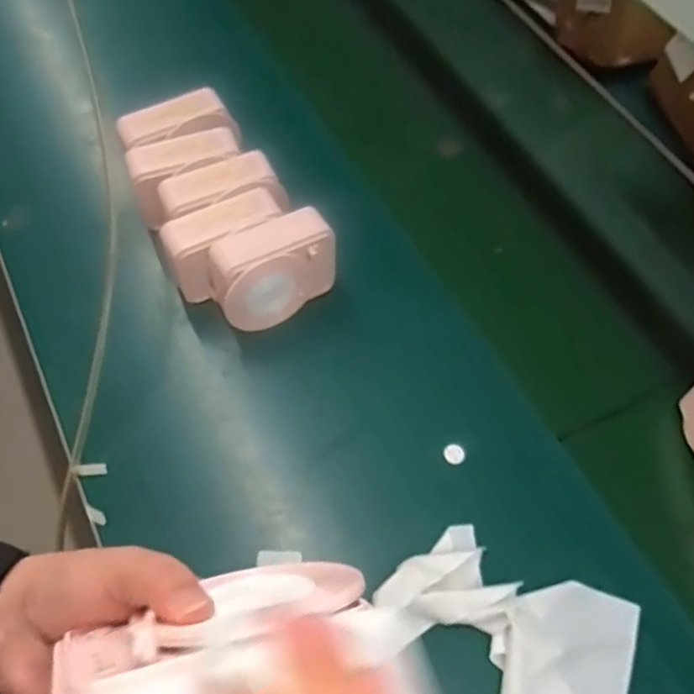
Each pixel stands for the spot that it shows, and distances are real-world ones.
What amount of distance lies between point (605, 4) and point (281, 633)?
0.939 metres

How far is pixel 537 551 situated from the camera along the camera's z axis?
62.6cm

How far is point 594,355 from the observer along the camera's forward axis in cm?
73.0

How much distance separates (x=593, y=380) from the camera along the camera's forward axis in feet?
2.345

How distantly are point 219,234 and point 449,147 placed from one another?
37.6 cm

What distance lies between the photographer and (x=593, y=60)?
36.69 inches

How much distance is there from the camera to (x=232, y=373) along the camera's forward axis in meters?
0.703

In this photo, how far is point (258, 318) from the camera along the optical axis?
695 millimetres

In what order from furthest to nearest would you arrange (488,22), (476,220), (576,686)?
(488,22) → (476,220) → (576,686)

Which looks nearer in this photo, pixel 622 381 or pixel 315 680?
pixel 315 680

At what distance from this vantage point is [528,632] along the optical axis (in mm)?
571

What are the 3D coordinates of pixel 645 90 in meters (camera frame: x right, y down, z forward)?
(0.420, -0.361, 0.930)

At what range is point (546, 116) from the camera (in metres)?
1.001

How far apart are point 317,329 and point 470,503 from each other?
0.809 feet

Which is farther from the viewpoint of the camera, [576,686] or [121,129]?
[121,129]

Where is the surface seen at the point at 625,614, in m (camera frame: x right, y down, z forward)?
(0.245, 0.236, 0.583)

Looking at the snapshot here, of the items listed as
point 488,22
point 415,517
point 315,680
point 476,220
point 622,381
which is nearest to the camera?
point 315,680

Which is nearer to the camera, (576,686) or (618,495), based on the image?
(576,686)

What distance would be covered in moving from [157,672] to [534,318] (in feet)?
1.975

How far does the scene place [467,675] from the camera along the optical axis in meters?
0.564

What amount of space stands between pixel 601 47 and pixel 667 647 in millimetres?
761

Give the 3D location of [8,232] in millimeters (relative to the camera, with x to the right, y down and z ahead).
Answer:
(-403, -137, 789)

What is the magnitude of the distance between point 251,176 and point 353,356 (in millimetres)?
220
